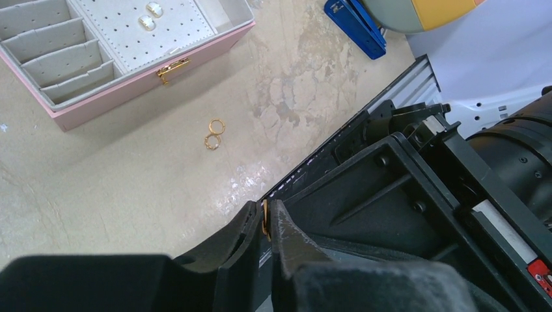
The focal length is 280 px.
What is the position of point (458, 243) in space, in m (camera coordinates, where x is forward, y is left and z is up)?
(0.129, -0.083, -0.039)

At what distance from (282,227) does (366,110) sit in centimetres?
48.2

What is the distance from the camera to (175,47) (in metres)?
0.28

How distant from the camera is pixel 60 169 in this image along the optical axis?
0.28m

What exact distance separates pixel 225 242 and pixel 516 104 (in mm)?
442

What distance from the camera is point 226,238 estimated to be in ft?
0.29

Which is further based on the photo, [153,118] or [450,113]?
[450,113]

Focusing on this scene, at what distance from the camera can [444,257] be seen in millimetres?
131

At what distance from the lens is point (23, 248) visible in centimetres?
26.3

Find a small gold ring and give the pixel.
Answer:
(265,221)

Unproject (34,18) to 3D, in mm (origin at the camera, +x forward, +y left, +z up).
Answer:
(225, 199, 114)

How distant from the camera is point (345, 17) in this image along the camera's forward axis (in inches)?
19.78

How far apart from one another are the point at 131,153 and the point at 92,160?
3.8cm

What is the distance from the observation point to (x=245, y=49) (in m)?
0.41

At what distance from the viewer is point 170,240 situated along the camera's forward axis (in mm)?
334

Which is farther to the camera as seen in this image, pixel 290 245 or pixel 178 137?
pixel 178 137

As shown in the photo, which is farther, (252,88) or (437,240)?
(252,88)

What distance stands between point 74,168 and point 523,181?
0.37 metres
